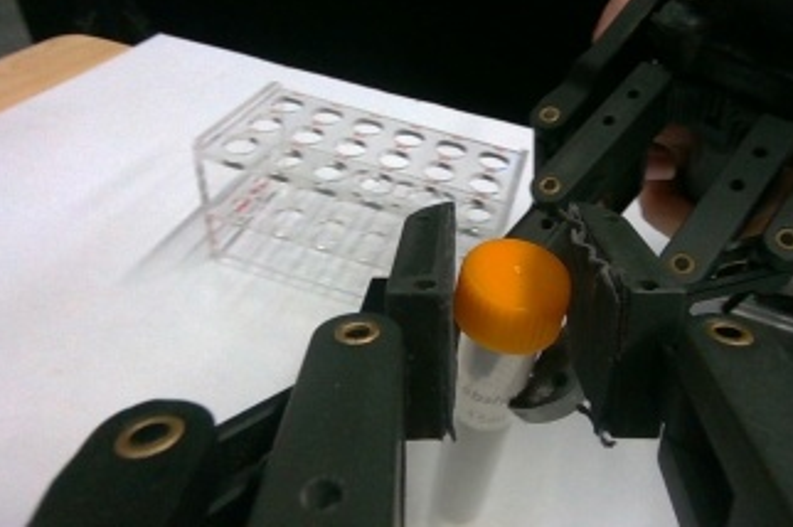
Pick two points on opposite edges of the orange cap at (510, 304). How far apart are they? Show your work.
Physical span ≈ 2.1 cm
Opposite edges: (501, 350), (523, 241)
Span in pixels = sqrt((523 - 501)^2 + (350 - 241)^2) = 111 px
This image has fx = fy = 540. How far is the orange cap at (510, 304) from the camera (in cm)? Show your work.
Distance = focal length * physical span / span in pixels = 540 * 2.1 / 111 = 10.2 cm
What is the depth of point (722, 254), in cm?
11.8
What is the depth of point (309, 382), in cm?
6.1
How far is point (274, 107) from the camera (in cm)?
29.1
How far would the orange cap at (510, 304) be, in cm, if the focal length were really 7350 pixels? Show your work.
Distance = focal length * physical span / span in pixels = 7350 * 2.1 / 111 = 139.1 cm
